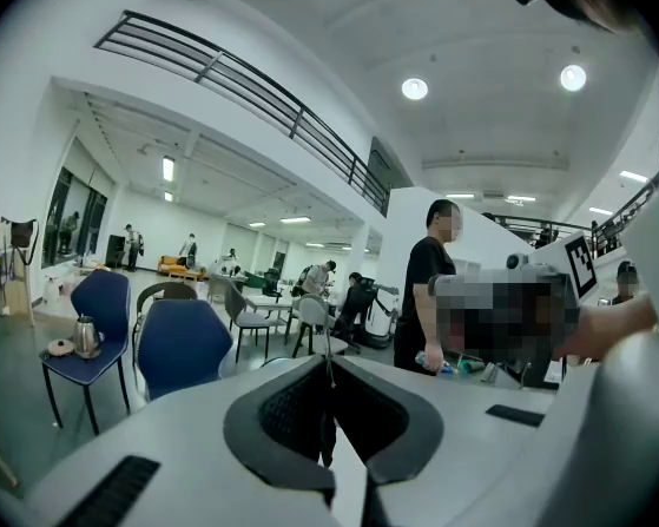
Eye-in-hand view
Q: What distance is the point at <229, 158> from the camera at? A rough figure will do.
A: About 9 feet.
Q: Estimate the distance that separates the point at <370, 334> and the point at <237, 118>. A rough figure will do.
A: roughly 13 feet
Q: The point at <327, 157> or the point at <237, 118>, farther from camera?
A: The point at <327, 157> is deeper.
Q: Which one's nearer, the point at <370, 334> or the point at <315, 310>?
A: The point at <315, 310>, I think.
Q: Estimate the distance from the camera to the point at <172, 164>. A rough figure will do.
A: The point at <172, 164> sits about 7 feet away.
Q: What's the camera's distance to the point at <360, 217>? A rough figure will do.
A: The depth is 13 feet.
